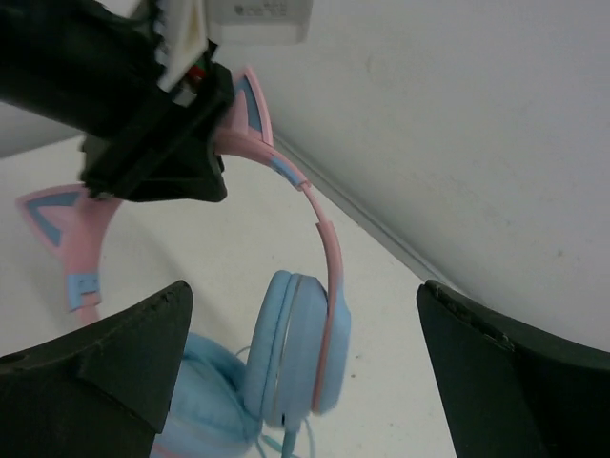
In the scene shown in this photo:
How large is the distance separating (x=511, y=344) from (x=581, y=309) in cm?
56.3

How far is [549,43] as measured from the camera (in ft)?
1.385

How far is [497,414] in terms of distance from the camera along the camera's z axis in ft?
0.289

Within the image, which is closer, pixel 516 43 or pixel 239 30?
pixel 239 30

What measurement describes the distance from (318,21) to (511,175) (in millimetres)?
387

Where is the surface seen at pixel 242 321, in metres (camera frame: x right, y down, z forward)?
(-0.086, 0.114, 0.479)

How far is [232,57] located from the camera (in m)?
0.783

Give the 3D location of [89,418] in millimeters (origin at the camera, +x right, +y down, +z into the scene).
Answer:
(-47, 40, 78)

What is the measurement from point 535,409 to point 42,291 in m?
0.515

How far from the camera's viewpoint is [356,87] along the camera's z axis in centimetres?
61.6

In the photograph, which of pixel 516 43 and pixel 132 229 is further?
pixel 132 229

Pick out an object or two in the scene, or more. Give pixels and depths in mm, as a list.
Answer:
- headphones (305, 353): 202 mm

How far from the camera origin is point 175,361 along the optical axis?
129 millimetres

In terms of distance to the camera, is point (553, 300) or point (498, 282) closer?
point (553, 300)

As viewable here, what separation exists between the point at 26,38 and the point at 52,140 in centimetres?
66.3

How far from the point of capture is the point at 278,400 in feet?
0.657

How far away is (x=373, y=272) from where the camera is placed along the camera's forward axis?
22.93 inches

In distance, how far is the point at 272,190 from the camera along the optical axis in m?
0.640
